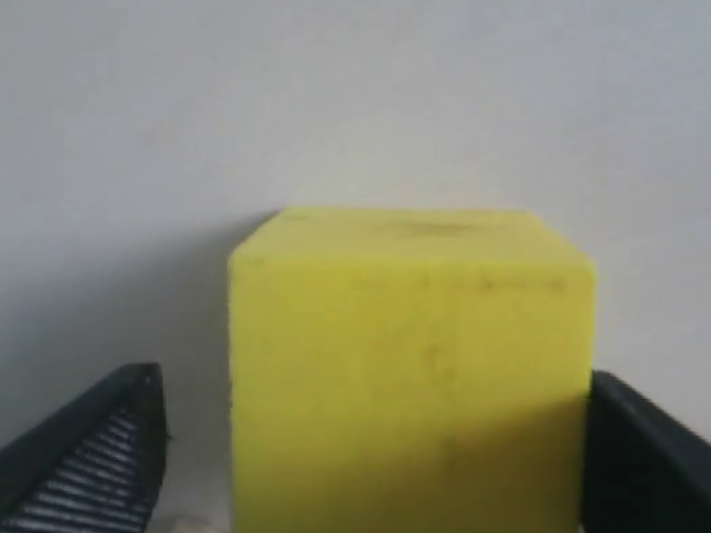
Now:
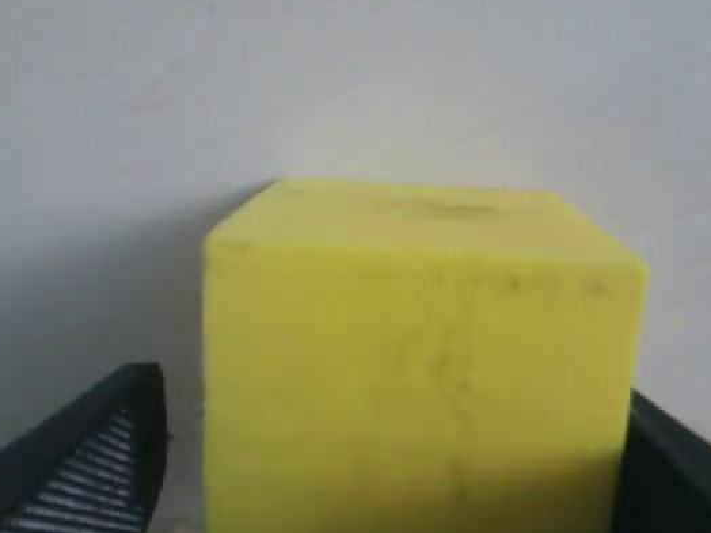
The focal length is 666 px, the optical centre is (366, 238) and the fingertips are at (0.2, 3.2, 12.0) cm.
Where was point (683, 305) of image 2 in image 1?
[638, 314]
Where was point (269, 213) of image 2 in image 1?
[275, 233]
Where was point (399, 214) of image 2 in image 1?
[394, 233]
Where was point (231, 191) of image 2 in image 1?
[237, 219]
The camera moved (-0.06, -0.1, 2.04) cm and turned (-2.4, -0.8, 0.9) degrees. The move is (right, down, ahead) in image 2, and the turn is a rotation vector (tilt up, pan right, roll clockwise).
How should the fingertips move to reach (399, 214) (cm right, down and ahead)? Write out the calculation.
In image 1: (394, 233)
Lens distortion: small
With the camera's turn undone = (394, 233) rotated by (2.4, 0.8, -0.9) degrees = (403, 205)
Disparity in y = 205 - 214 = -9 px, too small to triangulate
Estimated depth ~ 10.7 cm
Right of the camera = (x - centre x) * depth / focal length = (399 - 366) * 10.7 / 666 = 0.5 cm
Down from the camera = (y - centre y) * depth / focal length = (214 - 238) * 10.7 / 666 = -0.4 cm
Offset = (right, down, depth) - fingertips = (0.5, -0.4, 10.7) - (0.2, 3.2, 12.0) = (0.3, -3.6, -1.3) cm
Between the fingers? no
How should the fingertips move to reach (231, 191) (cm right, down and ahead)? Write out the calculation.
In image 1: (237, 219)
Lens distortion: small
With the camera's turn undone = (237, 219) rotated by (2.4, 0.8, -0.9) degrees = (246, 193)
Disparity in x = 246 - 231 = 15 px
Pixels from centre = 246 - 366 = -120 px
Depth = (focal length * move right - pixels from centre * move ahead) / disparity = (666 * (-0.06) - (-120) * 2.04) / 15 = (-39.96 - (-244.8)) / 15 = 204.84 / 15 = 13.7 cm
Right of the camera = (x - centre x) * depth / focal length = (231 - 366) * 13.7 / 666 = -2.8 cm
Down from the camera = (y - centre y) * depth / focal length = (191 - 238) * 13.7 / 666 = -1.0 cm
Offset = (right, down, depth) - fingertips = (-2.8, -1.0, 13.7) - (0.2, 3.2, 12.0) = (-3.0, -4.2, 1.7) cm
Between the fingers? no
